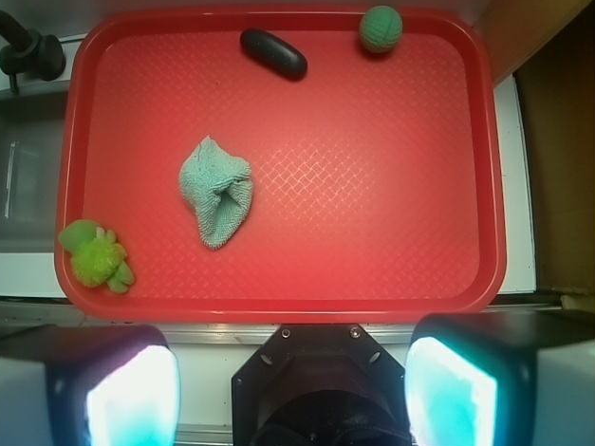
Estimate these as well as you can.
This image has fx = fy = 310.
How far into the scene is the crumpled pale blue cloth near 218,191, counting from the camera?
approximately 0.249 meters
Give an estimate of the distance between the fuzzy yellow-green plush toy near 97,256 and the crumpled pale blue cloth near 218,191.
approximately 0.123 meters
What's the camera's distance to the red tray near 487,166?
approximately 0.290 meters
